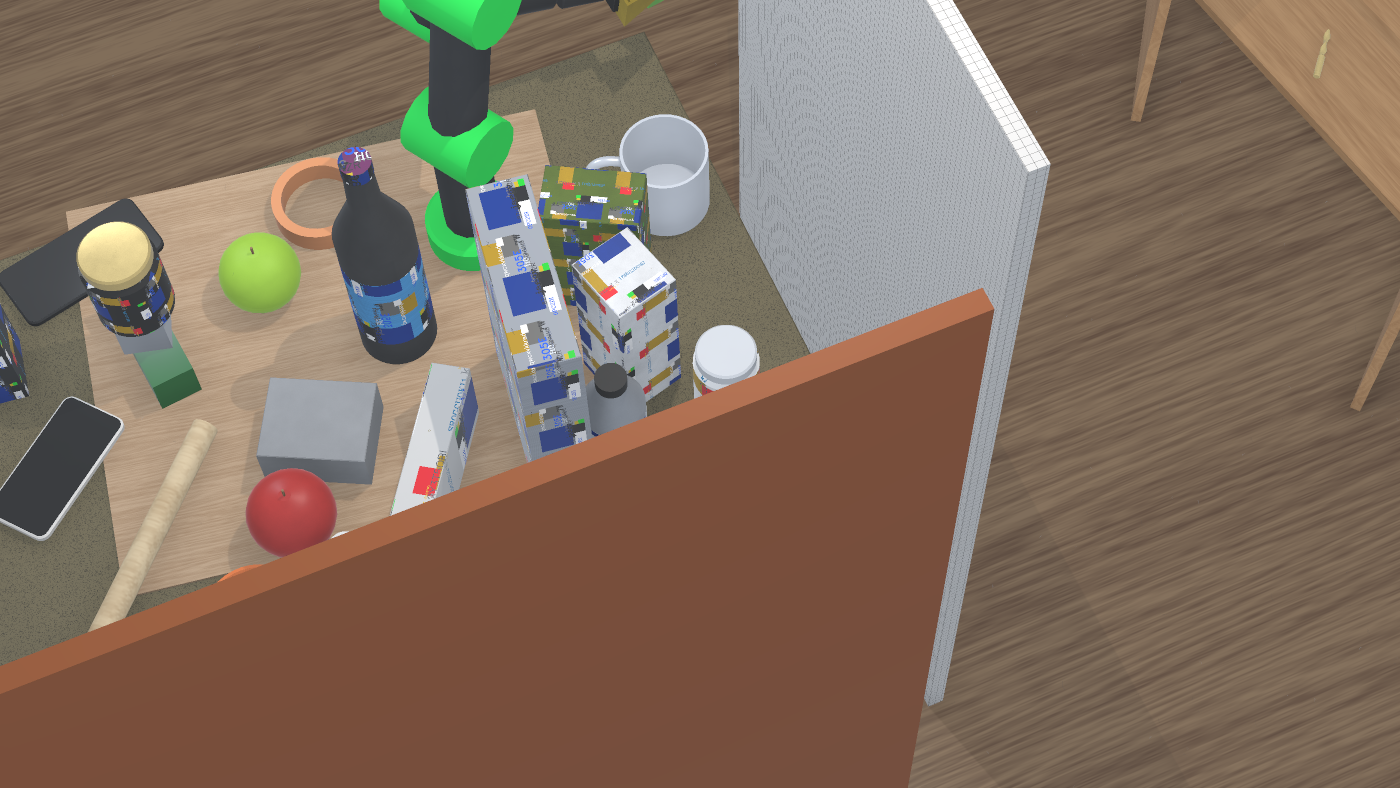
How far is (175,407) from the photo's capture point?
7.595 ft

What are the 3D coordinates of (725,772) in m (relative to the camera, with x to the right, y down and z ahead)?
(0.026, 0.384, 2.405)

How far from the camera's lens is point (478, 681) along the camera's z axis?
1.950 m

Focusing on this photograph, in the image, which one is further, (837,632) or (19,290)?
(19,290)

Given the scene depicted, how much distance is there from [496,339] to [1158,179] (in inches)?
53.93

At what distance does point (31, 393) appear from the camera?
2329mm

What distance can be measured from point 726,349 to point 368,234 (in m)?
0.342

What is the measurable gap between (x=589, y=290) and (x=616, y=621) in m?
0.350

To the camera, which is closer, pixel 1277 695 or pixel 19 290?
pixel 19 290

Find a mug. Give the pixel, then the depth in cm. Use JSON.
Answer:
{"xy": [667, 170], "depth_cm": 243.4}

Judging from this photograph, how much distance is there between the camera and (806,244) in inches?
105.30

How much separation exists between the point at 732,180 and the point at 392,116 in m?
0.498

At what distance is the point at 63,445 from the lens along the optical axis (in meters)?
2.288

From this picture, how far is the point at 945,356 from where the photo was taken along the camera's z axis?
1.793m

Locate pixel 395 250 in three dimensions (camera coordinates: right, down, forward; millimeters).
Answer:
(-278, -131, 2168)

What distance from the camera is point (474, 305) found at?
7.754ft

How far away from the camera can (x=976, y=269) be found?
211.4 centimetres

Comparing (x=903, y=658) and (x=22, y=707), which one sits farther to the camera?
(x=903, y=658)
